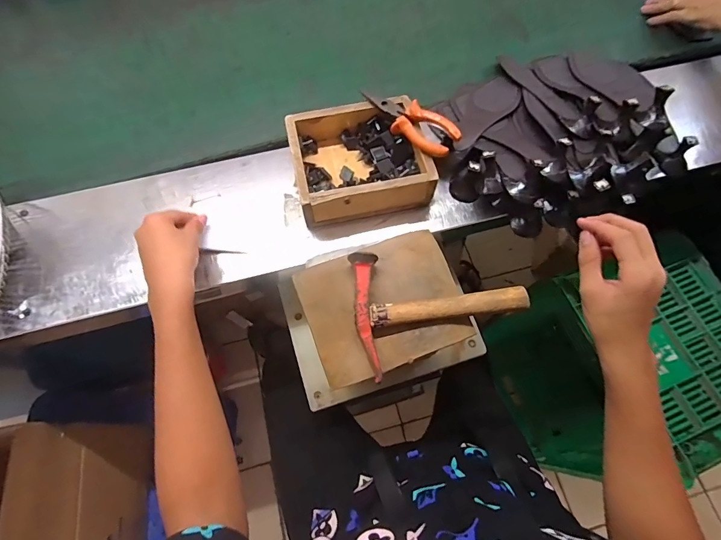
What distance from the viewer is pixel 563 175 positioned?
50.9 cm

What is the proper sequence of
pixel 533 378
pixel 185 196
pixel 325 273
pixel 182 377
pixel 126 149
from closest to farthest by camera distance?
pixel 182 377 → pixel 325 273 → pixel 185 196 → pixel 126 149 → pixel 533 378

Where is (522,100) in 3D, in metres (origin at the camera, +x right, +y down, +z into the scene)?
(0.245, -0.256, 0.591)

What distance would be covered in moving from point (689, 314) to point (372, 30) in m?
0.805

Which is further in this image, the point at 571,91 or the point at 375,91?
the point at 375,91

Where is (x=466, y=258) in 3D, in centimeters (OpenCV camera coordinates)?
(38.4, -4.2, 141.2)

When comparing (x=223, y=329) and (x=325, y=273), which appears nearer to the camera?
(x=325, y=273)

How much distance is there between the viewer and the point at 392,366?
0.451 metres

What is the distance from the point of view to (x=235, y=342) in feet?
4.088

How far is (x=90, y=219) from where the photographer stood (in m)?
0.545

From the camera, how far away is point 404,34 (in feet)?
2.375

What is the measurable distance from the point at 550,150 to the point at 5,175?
32.63 inches

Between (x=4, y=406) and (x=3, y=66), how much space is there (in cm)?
99.8

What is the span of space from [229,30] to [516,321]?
1.062 m

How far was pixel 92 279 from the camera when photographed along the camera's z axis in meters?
0.517

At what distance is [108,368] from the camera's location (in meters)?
1.044

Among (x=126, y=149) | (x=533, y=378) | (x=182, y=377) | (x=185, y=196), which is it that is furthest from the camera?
(x=533, y=378)

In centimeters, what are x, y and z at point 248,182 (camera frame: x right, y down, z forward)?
(-16.3, -12.8, 57.2)

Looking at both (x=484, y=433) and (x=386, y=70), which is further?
(x=386, y=70)

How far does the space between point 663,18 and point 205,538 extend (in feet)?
3.328

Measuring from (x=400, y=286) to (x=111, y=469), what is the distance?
0.701 meters

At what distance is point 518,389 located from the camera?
1.219m

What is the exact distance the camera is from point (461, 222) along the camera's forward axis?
1.875ft
